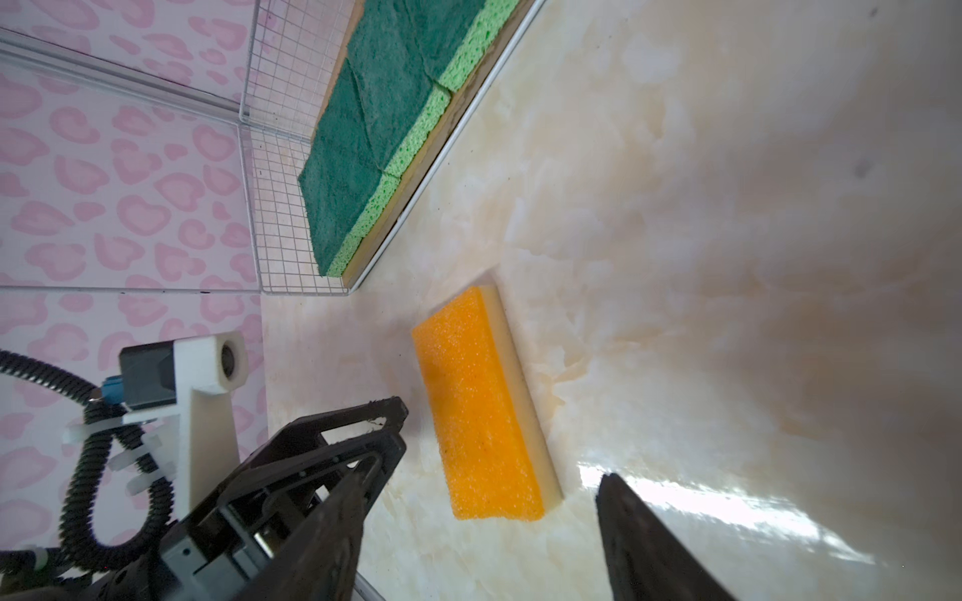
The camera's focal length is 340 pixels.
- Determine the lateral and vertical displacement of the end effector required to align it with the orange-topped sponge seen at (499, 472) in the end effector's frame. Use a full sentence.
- The in-plane displacement from the gripper axis to the orange-topped sponge seen at (499, 472) amounts to 1.3cm right and 6.9cm down.
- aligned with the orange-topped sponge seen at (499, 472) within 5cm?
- nope
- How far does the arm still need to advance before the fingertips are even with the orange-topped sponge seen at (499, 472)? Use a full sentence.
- The forward distance from the fingertips along the gripper's pointing direction to the orange-topped sponge seen at (499, 472) is 6.0cm.
